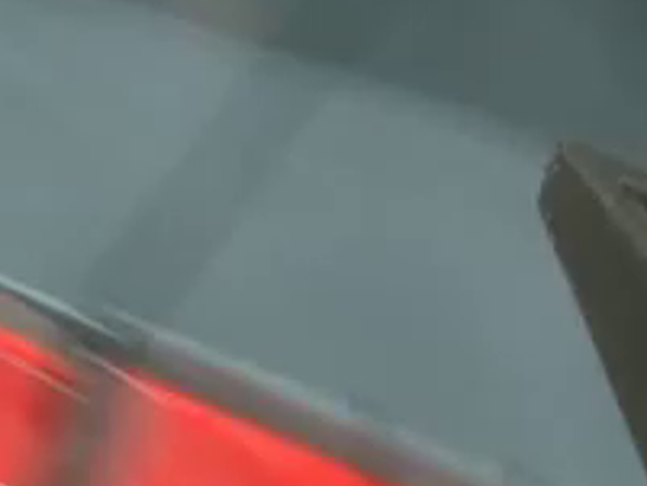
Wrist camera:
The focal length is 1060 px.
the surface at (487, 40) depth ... 0.35m
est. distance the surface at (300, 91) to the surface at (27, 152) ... 0.08m
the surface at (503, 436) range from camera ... 0.24m
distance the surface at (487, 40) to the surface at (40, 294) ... 0.17m
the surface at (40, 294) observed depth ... 0.24m
